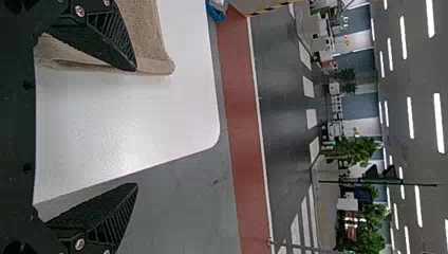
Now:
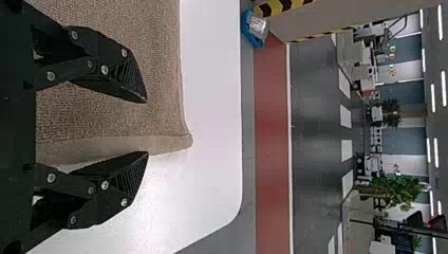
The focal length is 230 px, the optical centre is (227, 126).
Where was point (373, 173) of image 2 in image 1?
[336, 137]
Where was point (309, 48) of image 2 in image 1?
[269, 21]
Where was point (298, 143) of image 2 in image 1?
[267, 114]
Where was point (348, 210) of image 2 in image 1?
[316, 172]
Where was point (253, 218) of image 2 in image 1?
[231, 186]
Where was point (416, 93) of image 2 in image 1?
[368, 61]
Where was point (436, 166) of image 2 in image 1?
[387, 126]
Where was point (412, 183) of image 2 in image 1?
[369, 143]
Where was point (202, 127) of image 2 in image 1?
[179, 63]
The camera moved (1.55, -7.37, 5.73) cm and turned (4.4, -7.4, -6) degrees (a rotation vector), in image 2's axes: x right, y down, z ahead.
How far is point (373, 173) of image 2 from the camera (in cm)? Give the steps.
Match in image 1: (336, 137)
Lens distortion: small
Corrected for the turn = (336, 137) rotated by (-4.4, 7.4, 6) degrees = (373, 170)
Parallax in y = 170 − 173 = -3 px, too small to triangulate
Depth by eye ≈ 785.8 cm
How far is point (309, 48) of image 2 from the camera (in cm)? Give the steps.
Match in image 1: (269, 21)
Lens distortion: small
Corrected for the turn = (269, 21) rotated by (-4.4, 7.4, 6) degrees = (309, 45)
Parallax in y = 45 − 48 = -3 px, too small to triangulate
Depth by eye ≈ 374.0 cm
